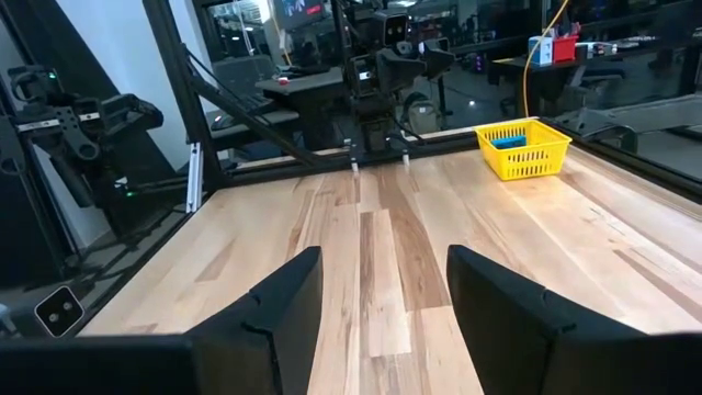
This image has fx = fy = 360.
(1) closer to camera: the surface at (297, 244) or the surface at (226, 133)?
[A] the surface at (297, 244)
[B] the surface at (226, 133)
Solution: [A]
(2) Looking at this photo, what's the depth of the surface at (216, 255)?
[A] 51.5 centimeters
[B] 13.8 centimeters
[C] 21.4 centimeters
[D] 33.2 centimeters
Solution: [A]
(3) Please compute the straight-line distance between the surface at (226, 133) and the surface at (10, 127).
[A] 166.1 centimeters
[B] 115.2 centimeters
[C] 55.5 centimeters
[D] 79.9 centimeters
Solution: [C]
